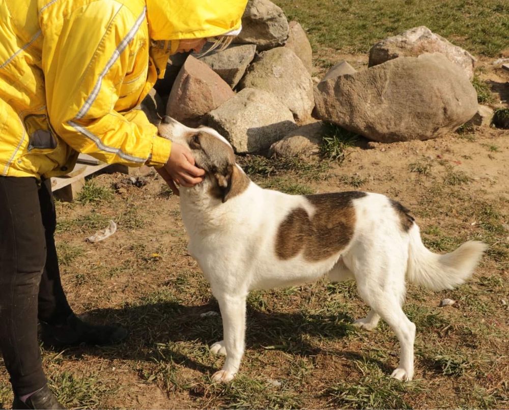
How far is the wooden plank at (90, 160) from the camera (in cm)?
684.0
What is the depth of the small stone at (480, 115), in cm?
753.1
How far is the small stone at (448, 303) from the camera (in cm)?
439.1
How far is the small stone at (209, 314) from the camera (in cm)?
437.9
